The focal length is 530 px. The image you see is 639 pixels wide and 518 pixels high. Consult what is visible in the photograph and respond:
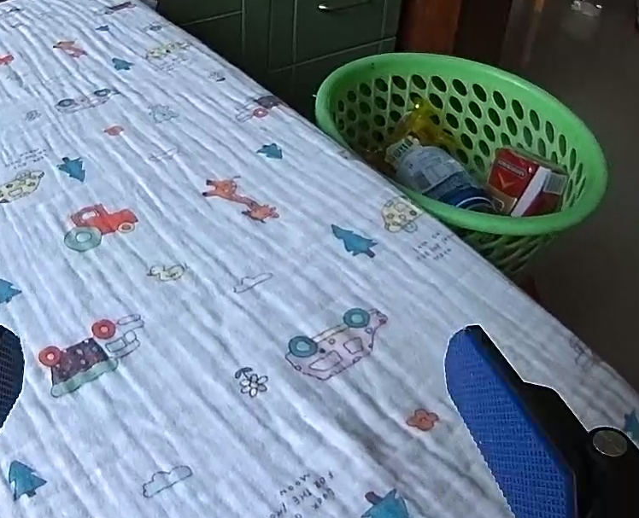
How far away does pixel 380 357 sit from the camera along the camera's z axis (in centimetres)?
25.1

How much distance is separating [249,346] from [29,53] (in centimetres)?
40.1

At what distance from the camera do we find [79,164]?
326 mm

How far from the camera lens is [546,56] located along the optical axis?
252.1 cm

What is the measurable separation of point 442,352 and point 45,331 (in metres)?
0.20

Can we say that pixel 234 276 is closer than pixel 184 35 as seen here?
Yes

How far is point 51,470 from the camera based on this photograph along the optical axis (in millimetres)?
188

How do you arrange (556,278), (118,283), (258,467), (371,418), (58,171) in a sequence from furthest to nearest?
(556,278), (58,171), (118,283), (371,418), (258,467)

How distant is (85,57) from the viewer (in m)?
0.44

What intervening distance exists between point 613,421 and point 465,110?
407mm

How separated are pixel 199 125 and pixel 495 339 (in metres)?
0.25

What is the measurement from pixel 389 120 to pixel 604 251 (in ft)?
4.17

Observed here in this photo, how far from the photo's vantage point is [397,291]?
11.02 inches

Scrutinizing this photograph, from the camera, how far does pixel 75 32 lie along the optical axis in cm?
47.8

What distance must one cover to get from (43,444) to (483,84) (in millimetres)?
522

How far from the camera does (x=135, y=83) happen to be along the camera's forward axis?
0.41 meters

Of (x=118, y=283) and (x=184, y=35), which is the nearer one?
(x=118, y=283)

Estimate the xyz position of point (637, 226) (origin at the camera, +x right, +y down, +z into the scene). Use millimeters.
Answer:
(1127, -70, 1613)

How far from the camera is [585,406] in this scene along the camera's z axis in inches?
9.26

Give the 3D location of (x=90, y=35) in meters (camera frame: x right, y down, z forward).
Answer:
(-0.234, -0.230, 0.474)

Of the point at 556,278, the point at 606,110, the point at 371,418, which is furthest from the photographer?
the point at 606,110

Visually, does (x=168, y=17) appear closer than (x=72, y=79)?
No

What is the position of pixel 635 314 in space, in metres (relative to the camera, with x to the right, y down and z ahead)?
(0.924, 0.191, 1.336)
